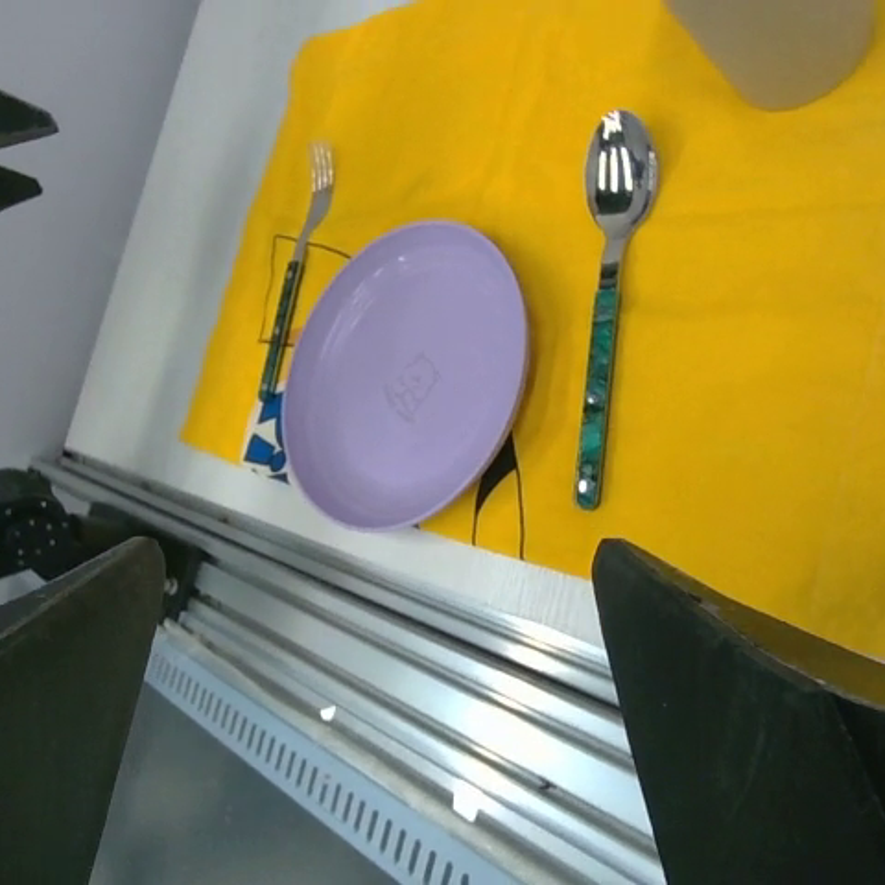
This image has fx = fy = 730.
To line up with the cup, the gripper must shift right.
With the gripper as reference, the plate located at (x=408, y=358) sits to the right.
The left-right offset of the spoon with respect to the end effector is twelve centimetres to the right.
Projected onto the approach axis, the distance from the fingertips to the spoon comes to twenty-eight centimetres.
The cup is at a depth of thirty-one centimetres.
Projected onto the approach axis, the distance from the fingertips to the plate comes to twenty-seven centimetres.
